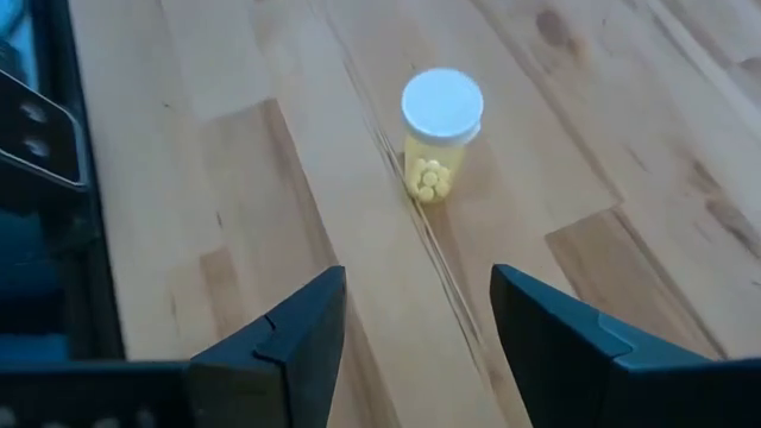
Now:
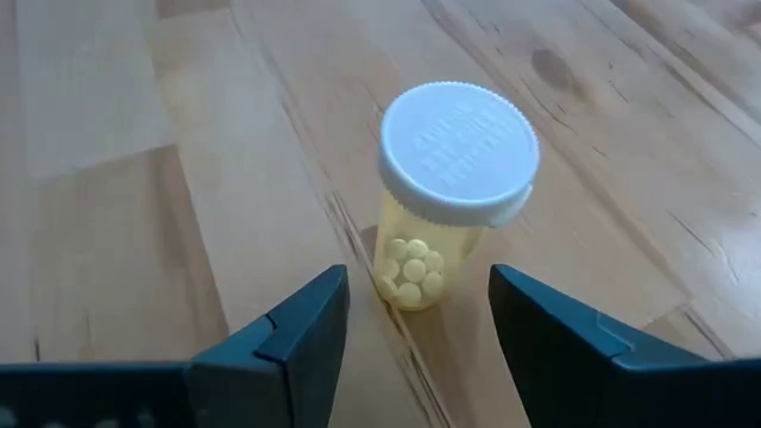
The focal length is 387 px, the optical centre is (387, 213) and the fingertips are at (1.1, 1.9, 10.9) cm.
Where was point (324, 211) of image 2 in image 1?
[373, 140]
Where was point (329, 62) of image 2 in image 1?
[377, 32]
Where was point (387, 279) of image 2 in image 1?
[413, 184]
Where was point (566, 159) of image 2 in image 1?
[550, 104]
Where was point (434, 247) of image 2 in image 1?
[443, 164]
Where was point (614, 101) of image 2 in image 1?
[599, 55]
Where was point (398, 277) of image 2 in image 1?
[420, 183]
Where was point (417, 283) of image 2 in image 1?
[432, 187]
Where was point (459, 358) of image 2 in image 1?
[455, 232]
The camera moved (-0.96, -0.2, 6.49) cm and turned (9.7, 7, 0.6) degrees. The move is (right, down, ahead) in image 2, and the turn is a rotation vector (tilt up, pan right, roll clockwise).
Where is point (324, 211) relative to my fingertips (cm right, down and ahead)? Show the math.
Same point in image 1: (373, 140)
Lens distortion: small
With the camera's turn undone = (373, 140) rotated by (-9.7, -7, -0.6) degrees = (325, 206)
Parallax in y = 206 - 211 = -5 px, too small to triangulate
Depth ~ 12.1 cm
Right of the camera = (x - centre x) * depth / focal length = (324 - 387) * 12.1 / 387 = -2.0 cm
Down from the camera = (y - centre y) * depth / focal length = (211 - 213) * 12.1 / 387 = -0.1 cm
From the fingertips = (right, down, depth) - fingertips = (-2.0, -0.1, 12.1) - (1.1, 1.9, 10.9) = (-3.1, -2.0, 1.2) cm
Between the fingers? no
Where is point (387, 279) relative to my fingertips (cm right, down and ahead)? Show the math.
Same point in image 1: (413, 184)
Lens distortion: small
With the camera's turn undone = (413, 184) rotated by (-9.7, -7, -0.6) degrees = (366, 250)
Parallax in y = 250 - 279 = -29 px
Pixels from centre = 250 - 213 = 37 px
Depth = (focal length * move down - pixels from centre * move ahead) / parallax = (387 * (-0.2) - 37 * 6.49) / (-29) = (-77.4 - 240.13) / (-29) = -317.53 / (-29) = 10.9 cm
Right of the camera = (x - centre x) * depth / focal length = (387 - 387) * 10.9 / 387 = 0.0 cm
Down from the camera = (y - centre y) * depth / focal length = (279 - 213) * 10.9 / 387 = 1.9 cm
From the fingertips = (right, down, depth) - fingertips = (0.0, 1.9, 10.9) - (1.1, 1.9, 10.9) = (-1.1, 0.0, 0.0) cm
Between the fingers? yes
